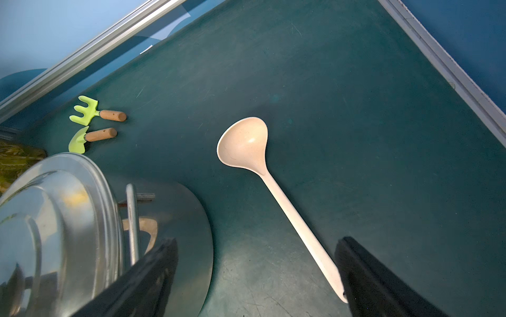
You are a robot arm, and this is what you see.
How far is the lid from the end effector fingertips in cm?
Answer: 16.5 centimeters
